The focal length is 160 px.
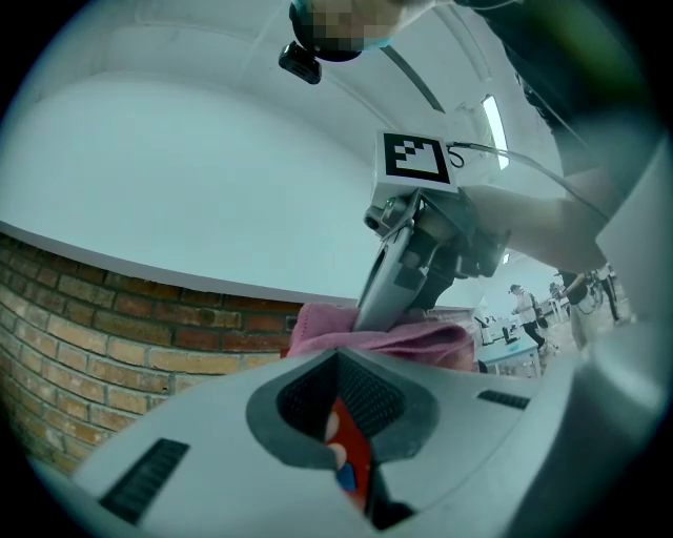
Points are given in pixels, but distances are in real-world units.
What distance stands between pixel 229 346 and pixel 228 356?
2.8 cm

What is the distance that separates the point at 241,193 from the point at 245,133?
49.0 centimetres

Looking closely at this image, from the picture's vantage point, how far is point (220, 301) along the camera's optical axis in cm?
38.4

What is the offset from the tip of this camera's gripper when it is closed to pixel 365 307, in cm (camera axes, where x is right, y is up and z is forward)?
(1.8, 2.2, 2.2)

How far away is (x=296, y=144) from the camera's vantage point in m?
0.81

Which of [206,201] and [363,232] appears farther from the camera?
[363,232]

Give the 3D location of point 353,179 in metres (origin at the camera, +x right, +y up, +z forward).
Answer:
(0.143, 0.694, 1.099)

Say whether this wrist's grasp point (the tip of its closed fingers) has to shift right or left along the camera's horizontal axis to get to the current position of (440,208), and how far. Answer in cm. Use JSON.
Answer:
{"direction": "right", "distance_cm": 6.9}

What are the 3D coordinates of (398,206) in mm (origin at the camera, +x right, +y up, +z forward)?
(51, 52, 119)

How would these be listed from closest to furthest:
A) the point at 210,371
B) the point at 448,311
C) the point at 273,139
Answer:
the point at 210,371 < the point at 273,139 < the point at 448,311

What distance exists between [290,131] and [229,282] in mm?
1161

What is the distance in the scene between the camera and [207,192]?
343mm

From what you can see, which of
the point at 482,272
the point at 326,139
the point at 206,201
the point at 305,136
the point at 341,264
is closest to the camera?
the point at 482,272

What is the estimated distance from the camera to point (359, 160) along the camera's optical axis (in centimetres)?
159.5

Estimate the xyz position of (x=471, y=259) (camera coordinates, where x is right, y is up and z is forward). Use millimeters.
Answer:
(122, 10, 116)

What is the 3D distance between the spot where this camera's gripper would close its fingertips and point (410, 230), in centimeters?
9.7

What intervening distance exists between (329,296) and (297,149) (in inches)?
34.58

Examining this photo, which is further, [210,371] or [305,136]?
[305,136]

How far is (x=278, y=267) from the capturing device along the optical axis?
15.25 inches

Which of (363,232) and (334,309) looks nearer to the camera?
(334,309)

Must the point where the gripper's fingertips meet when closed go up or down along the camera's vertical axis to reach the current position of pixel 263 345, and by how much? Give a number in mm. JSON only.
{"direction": "down", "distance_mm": 160}

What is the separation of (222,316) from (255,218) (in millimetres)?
290

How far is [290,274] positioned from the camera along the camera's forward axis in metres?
0.40

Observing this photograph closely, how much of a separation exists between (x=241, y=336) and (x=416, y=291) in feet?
1.46

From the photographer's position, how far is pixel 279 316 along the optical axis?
1.544 feet

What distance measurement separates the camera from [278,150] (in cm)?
66.1

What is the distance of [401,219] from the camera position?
0.408 feet
